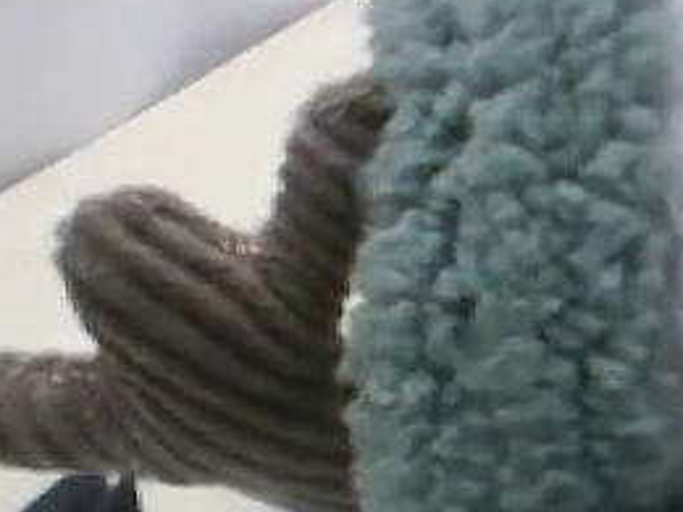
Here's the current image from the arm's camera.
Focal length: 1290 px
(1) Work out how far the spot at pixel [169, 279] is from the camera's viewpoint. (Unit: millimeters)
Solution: About 126 millimeters.
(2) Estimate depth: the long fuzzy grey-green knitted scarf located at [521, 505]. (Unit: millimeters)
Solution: About 114 millimeters.
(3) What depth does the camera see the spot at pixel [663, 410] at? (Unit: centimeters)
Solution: The depth is 11.2 centimeters.
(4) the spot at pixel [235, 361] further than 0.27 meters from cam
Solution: no
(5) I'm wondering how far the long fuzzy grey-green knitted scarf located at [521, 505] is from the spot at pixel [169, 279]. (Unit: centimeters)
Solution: Approximately 4.0 centimeters.
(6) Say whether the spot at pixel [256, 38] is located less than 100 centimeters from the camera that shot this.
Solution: yes
